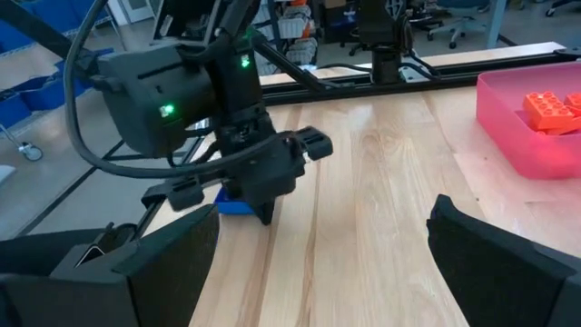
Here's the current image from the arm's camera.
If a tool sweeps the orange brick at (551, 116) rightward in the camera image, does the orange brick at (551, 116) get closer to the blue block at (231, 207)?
no
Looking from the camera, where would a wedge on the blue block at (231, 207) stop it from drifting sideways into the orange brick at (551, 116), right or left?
right
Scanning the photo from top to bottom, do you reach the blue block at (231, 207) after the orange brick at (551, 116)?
yes
